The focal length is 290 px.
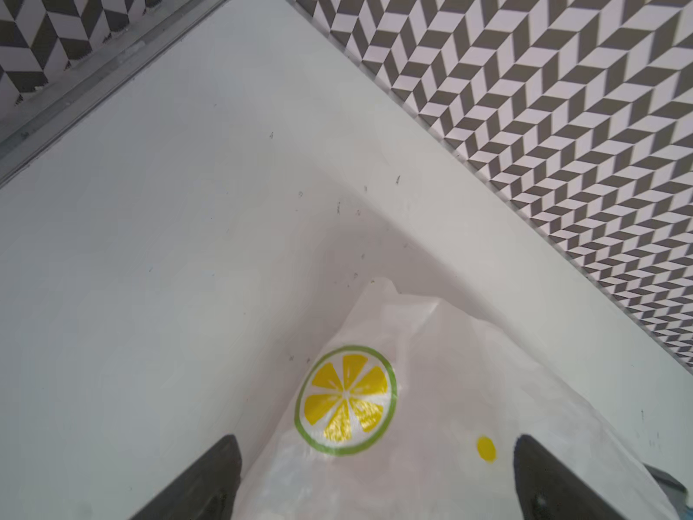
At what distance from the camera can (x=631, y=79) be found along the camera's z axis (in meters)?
0.30

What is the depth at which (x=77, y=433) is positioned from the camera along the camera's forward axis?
0.19 meters

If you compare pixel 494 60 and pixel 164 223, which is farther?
pixel 494 60

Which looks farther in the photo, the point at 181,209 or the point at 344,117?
the point at 344,117

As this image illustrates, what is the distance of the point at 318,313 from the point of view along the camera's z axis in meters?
0.27

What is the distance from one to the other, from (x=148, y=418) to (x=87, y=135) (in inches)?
8.03

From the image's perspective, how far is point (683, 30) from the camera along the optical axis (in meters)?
0.26

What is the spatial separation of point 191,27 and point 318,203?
0.663 feet

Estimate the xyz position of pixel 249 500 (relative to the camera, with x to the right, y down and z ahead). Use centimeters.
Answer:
(-5.6, 13.0, 16.4)

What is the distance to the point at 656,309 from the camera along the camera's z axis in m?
0.50

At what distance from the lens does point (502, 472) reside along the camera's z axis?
7.10 inches

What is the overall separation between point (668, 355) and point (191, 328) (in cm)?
88.1

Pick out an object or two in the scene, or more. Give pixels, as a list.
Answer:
- film (419, 360)

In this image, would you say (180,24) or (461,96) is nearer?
(180,24)

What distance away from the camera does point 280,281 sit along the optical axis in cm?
26.6

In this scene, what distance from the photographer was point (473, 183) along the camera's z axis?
1.367ft

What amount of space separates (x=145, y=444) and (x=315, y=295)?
0.16 m

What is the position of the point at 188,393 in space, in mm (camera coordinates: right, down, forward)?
(-114, 91, 214)
